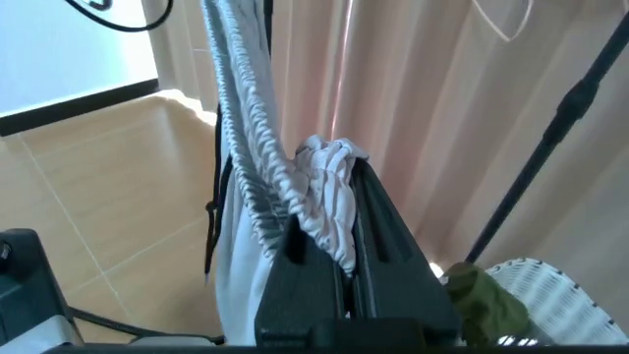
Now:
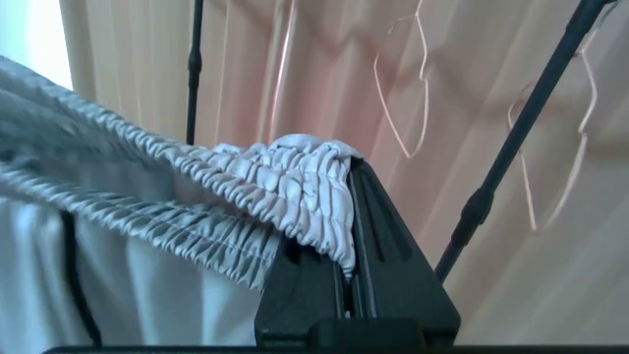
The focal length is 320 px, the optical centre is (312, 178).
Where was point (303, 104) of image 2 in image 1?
[380, 17]
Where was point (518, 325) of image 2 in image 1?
[607, 236]
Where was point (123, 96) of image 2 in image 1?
[199, 32]
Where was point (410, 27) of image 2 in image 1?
out of view
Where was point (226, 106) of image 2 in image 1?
[301, 28]
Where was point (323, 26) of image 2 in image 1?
out of view
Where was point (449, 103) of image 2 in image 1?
out of view
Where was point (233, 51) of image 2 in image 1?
out of view
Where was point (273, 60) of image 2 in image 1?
out of view
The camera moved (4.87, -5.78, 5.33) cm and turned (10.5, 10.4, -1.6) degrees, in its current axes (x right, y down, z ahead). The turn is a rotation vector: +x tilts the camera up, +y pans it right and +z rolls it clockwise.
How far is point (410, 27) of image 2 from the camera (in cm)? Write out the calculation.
In image 1: out of view, so can't triangulate
Estimated depth ≈ 62.5 cm
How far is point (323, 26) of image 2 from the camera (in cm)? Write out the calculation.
In image 1: out of view, so can't triangulate
Estimated depth ≈ 69.5 cm
